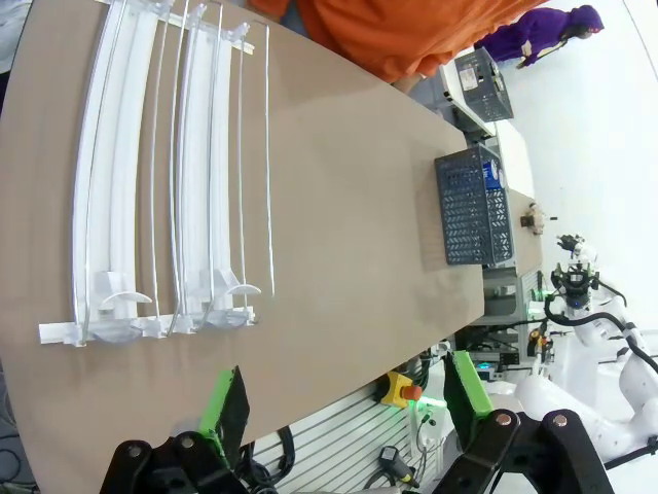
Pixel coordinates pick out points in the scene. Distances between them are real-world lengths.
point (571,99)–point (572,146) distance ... 64.7 cm
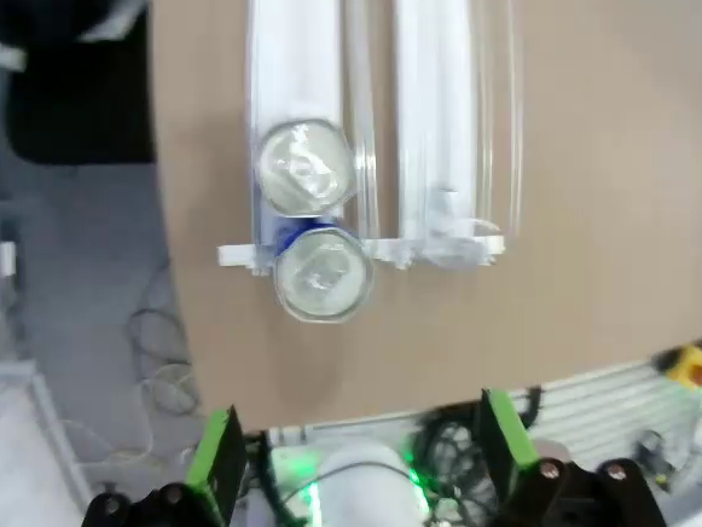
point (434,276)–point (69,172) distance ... 120.6 cm
